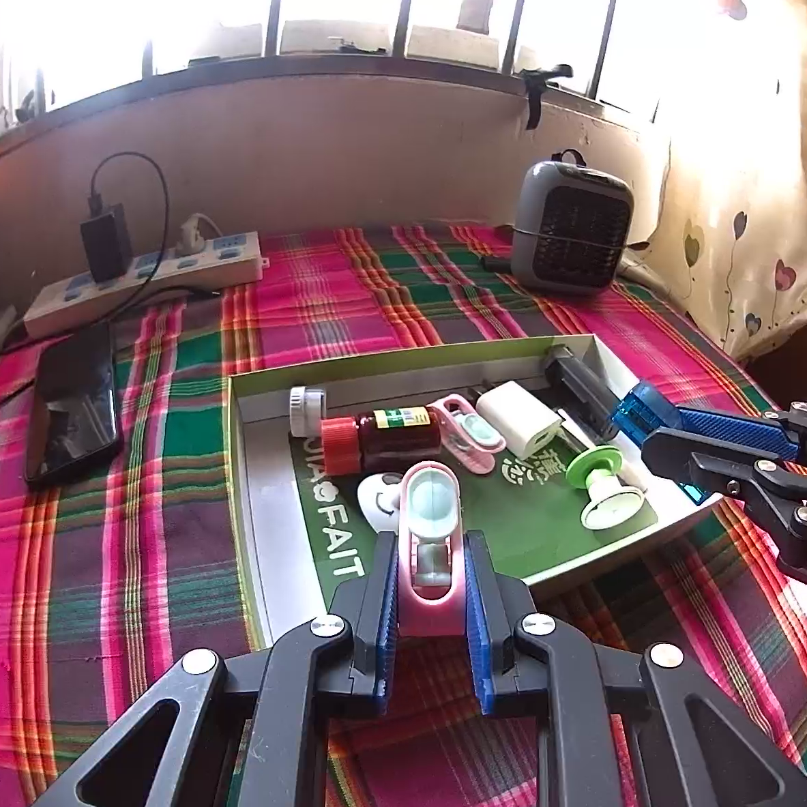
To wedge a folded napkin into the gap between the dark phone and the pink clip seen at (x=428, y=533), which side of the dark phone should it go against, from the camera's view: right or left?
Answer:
right
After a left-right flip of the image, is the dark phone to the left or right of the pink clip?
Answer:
right
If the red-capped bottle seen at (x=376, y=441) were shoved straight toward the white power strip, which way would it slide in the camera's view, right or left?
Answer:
left
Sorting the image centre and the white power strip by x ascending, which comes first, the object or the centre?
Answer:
the object
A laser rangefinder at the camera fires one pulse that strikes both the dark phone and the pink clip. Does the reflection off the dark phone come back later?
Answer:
yes
